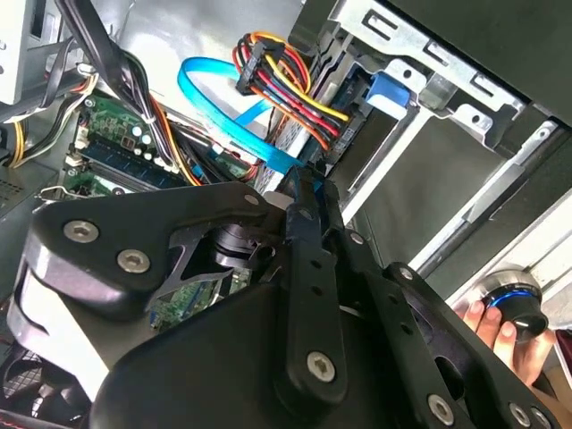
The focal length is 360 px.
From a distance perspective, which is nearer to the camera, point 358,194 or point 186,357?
point 186,357

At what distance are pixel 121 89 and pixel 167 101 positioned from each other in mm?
88

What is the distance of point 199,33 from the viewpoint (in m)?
0.275

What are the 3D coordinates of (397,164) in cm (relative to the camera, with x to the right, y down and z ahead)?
(9.2, -3.9, 28.7)

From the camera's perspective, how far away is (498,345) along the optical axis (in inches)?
14.31

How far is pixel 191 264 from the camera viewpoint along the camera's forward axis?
10.2 cm

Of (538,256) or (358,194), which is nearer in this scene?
(358,194)

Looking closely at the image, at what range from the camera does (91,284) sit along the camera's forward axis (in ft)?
0.209

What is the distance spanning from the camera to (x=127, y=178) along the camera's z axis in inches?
11.71

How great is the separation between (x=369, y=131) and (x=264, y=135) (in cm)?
16.4

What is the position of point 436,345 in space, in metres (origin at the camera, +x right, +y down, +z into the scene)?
(0.044, 0.038, 0.102)

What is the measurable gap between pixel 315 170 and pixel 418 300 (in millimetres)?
72

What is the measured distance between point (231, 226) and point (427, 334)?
0.217 feet

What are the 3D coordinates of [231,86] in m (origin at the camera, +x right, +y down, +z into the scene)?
(-0.044, -0.106, 0.296)

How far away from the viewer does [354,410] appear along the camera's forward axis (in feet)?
0.215

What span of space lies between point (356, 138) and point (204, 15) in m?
0.186

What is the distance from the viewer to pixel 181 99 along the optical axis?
11.94 inches

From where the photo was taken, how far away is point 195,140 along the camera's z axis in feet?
0.856

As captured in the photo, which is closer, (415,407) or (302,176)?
(415,407)

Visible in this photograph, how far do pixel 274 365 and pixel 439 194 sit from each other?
18.1cm

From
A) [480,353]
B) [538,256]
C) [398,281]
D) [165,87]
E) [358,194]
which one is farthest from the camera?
[538,256]

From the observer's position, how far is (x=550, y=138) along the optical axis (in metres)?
0.138

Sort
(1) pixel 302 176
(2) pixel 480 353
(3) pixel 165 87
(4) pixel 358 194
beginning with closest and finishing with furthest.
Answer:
1. (2) pixel 480 353
2. (1) pixel 302 176
3. (4) pixel 358 194
4. (3) pixel 165 87
